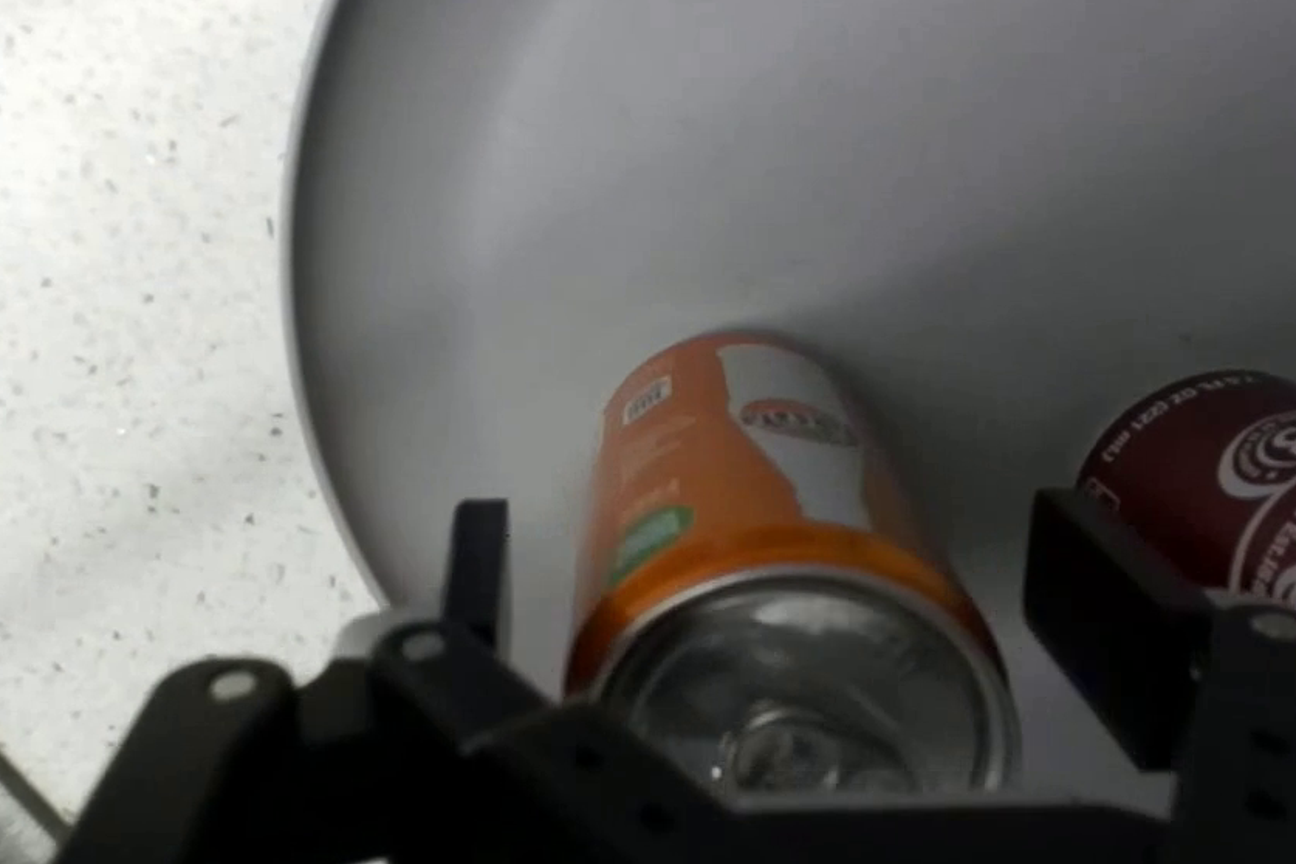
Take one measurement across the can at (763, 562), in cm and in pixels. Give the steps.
Real span ≈ 4.9 cm
Edge pixels: (579, 562), (942, 562)
Span in pixels = 942 - 579 = 363 px
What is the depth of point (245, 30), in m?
0.216
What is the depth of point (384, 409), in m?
0.227
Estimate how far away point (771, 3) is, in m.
0.207
